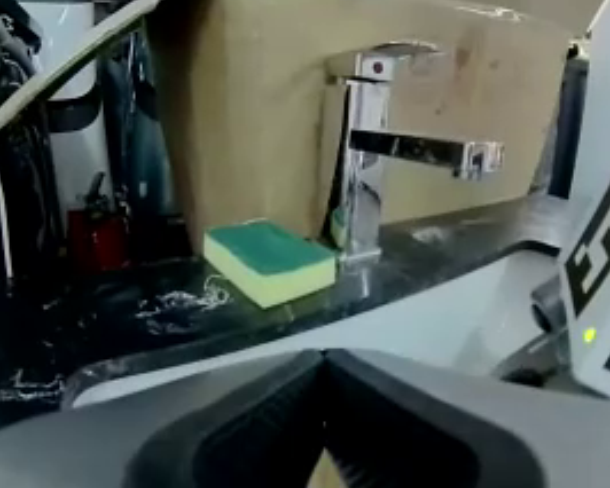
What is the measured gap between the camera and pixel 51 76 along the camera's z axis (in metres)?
0.17

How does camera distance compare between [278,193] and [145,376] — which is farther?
[278,193]

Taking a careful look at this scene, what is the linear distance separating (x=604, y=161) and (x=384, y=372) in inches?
57.99

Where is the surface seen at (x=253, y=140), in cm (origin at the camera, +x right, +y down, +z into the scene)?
(-4.4, -8.6, 27.9)

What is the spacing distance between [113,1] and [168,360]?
0.74 meters

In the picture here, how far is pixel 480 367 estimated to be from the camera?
0.35m

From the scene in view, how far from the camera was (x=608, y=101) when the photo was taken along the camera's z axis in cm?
96.8

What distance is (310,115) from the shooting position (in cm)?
28.0

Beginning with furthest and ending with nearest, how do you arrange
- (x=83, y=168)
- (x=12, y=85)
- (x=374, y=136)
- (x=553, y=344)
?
1. (x=83, y=168)
2. (x=12, y=85)
3. (x=374, y=136)
4. (x=553, y=344)

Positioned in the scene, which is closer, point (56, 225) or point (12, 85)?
point (12, 85)

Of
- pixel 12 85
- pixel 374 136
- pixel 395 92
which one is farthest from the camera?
pixel 12 85

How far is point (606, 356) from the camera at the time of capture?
0.298 ft

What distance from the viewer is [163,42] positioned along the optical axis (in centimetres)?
31.2

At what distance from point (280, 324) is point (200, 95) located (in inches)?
8.51

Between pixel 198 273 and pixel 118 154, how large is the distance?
130.0cm

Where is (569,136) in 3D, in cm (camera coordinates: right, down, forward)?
(110.0, -40.1, 116.8)

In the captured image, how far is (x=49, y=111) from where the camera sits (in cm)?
83.6

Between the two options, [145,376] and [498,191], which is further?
[498,191]

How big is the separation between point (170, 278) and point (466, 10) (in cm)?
37.5

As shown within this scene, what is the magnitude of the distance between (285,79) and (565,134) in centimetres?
145.7

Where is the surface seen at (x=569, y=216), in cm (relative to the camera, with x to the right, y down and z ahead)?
(39.8, -2.6, 44.7)

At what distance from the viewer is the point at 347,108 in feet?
0.81

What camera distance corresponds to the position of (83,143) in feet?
3.11
